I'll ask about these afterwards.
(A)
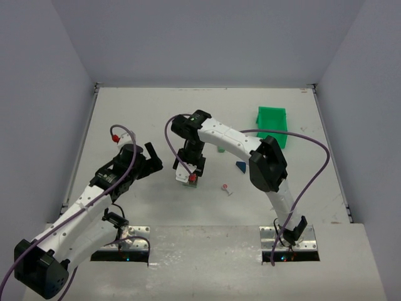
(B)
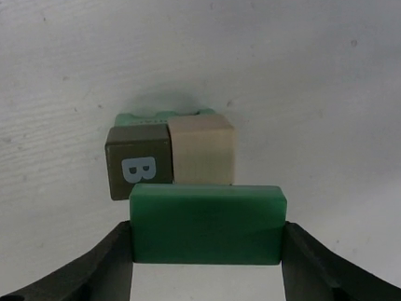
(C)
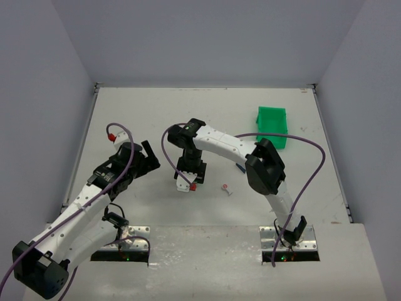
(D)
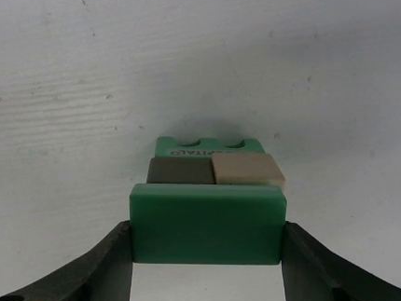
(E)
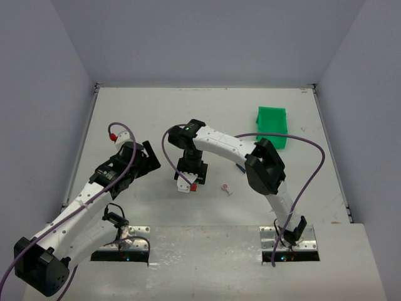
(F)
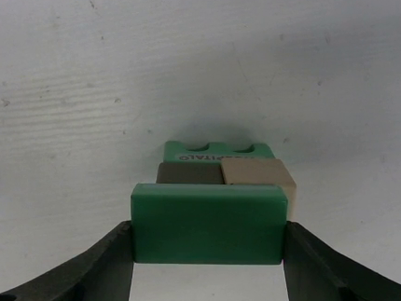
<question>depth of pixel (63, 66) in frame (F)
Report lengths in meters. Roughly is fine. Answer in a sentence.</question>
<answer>In camera coordinates, pixel (63, 66) in frame (F) has a depth of 0.19m.</answer>
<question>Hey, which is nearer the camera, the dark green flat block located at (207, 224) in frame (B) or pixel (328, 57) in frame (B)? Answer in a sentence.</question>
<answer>Of pixel (328, 57) in frame (B) and the dark green flat block located at (207, 224) in frame (B), the one nearer the lens is the dark green flat block located at (207, 224) in frame (B).</answer>
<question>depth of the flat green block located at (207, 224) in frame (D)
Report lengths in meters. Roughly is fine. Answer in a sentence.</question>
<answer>Measured from the camera, the flat green block located at (207, 224) in frame (D) is 0.13m away.</answer>
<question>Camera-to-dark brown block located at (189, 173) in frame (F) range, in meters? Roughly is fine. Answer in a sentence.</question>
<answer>The dark brown block located at (189, 173) in frame (F) is at a depth of 0.16m.</answer>
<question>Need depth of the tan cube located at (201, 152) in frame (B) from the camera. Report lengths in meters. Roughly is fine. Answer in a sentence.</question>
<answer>The distance between the lens and the tan cube located at (201, 152) in frame (B) is 0.17m.</answer>
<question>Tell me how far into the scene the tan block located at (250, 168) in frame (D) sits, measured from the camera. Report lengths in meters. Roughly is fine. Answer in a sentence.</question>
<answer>The range from the camera to the tan block located at (250, 168) in frame (D) is 0.16m.</answer>
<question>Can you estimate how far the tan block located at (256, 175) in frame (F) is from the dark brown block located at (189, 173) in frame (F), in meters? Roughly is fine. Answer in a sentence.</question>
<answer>The vector from the dark brown block located at (189, 173) in frame (F) to the tan block located at (256, 175) in frame (F) has a length of 0.03m.</answer>
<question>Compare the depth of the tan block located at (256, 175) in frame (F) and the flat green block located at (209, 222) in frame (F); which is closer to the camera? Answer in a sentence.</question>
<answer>Of the tan block located at (256, 175) in frame (F) and the flat green block located at (209, 222) in frame (F), the lower depth value goes to the flat green block.</answer>
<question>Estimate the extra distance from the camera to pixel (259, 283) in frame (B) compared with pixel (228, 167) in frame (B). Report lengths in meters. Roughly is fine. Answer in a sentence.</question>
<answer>The difference in camera distance, pixel (259, 283) in frame (B) minus pixel (228, 167) in frame (B), is 0.10m.</answer>
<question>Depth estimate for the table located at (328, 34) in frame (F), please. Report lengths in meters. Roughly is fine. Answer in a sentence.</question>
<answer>Seen from the camera, the table located at (328, 34) in frame (F) lies at a depth of 0.19m.</answer>
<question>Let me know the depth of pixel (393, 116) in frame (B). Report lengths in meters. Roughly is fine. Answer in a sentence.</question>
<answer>The z-distance from the camera to pixel (393, 116) in frame (B) is 0.25m.</answer>
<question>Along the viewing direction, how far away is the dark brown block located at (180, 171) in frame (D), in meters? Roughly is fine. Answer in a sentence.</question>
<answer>The distance between the lens and the dark brown block located at (180, 171) in frame (D) is 0.16m.</answer>
